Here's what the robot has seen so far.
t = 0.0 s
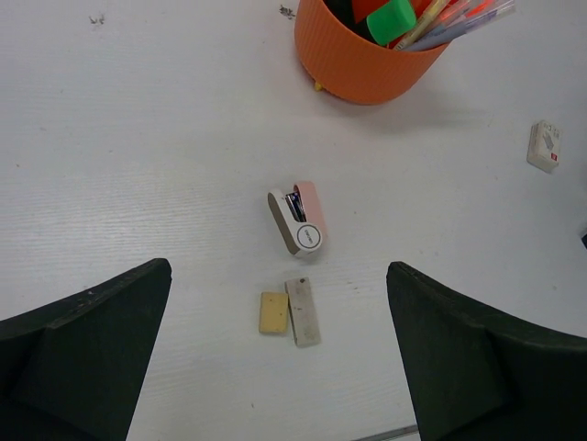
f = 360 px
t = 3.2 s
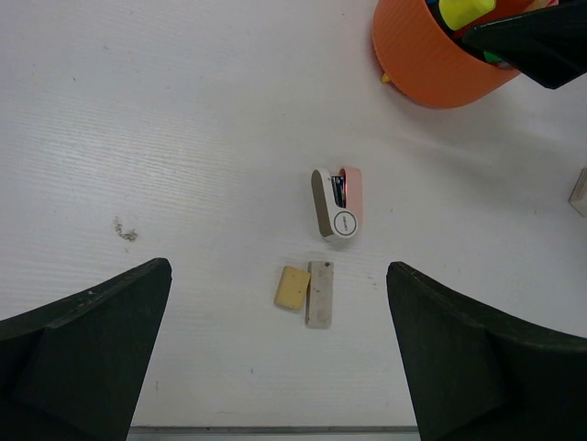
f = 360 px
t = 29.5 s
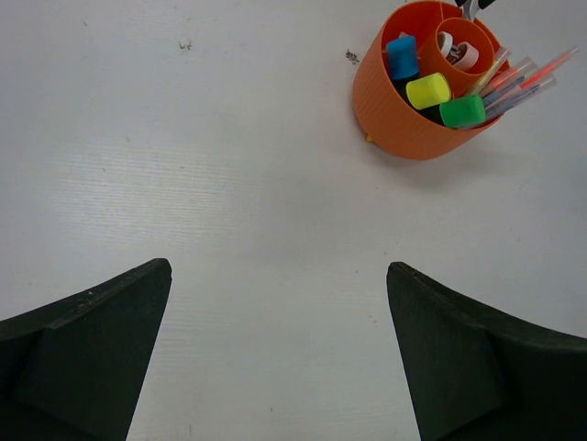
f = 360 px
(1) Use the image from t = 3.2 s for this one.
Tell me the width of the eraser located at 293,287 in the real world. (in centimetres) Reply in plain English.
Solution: The eraser located at 293,287: about 2.3 centimeters.
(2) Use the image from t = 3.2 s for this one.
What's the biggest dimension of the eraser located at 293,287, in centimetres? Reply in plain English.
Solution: It's about 3.4 centimeters long.
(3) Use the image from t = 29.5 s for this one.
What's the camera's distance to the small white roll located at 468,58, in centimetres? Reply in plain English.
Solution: Looks like 33.1 centimeters.
